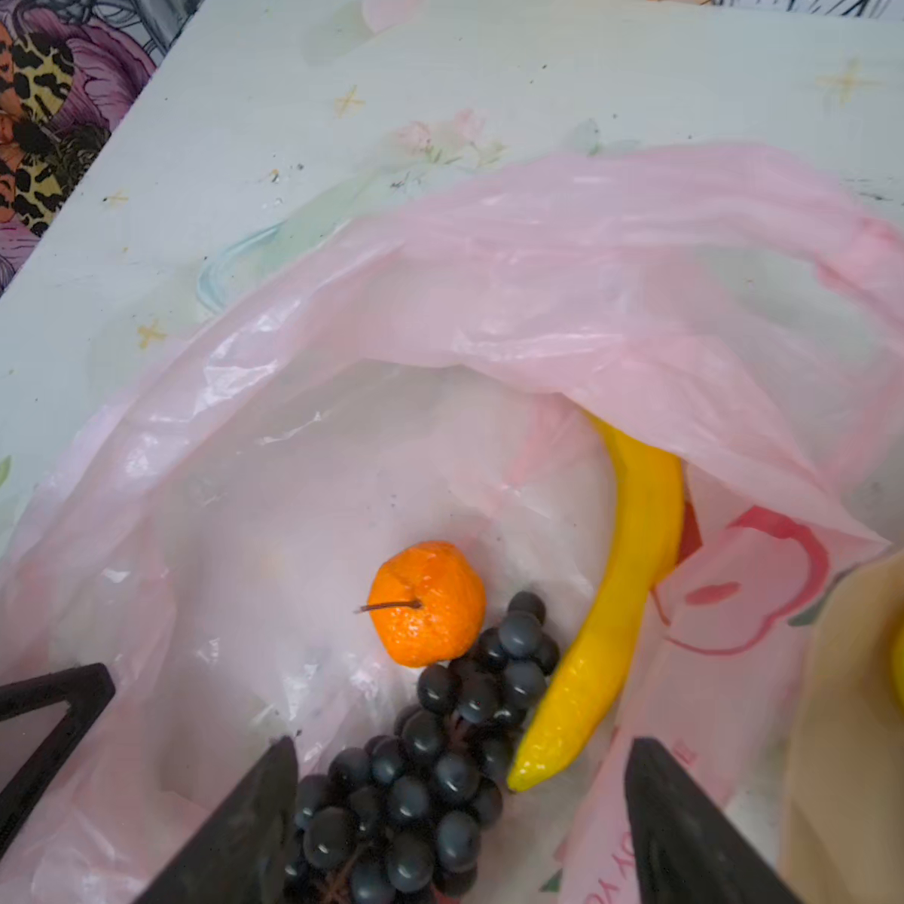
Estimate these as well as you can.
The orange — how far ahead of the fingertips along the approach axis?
Around 4.4 inches
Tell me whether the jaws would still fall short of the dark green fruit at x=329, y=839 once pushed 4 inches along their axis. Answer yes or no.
No
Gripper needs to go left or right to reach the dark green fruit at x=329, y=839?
Left
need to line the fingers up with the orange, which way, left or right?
Left
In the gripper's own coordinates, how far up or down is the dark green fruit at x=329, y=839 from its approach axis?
Down by 4.2 inches
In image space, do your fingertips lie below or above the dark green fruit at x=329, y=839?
Above
